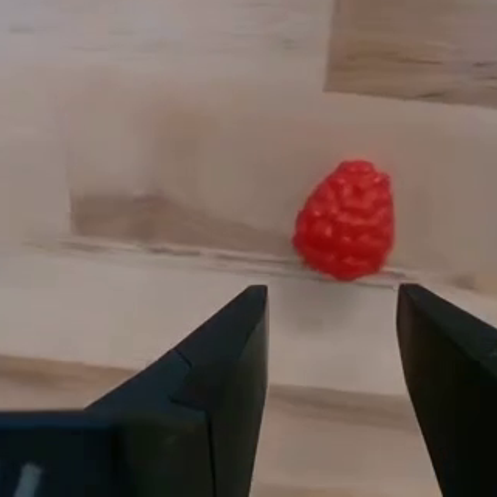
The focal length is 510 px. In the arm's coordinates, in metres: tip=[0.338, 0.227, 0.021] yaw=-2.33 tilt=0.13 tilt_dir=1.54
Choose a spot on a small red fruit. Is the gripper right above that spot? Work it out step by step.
Small red fruit: pixel (346, 223)
Going straight down, the gripper lands at: (340, 281)
Offset right in the picture: about 0.000 m
Offset up in the picture: about 0.014 m
Picture right, in the arm's axes = (cos(yaw), sin(yaw)) = (cos(-2.33), sin(-2.33)) = (-0.688, -0.725)
Picture up, in the arm's axes = (-sin(yaw), cos(yaw)) = (0.725, -0.688)
Move = offset right * picture right + offset up * picture up = 0.000 * (-0.688, -0.725) + 0.014 * (0.725, -0.688) = (0.010, -0.010) m
New position = tip + move = (0.338, 0.227) + (0.010, -0.010) = (0.348, 0.217) m
Distance to move = sqrt(0.010^2 + (-0.010)^2) = 0.014 m
Lined up (within 0.02 m)? 0.014 < 0.02, so yes
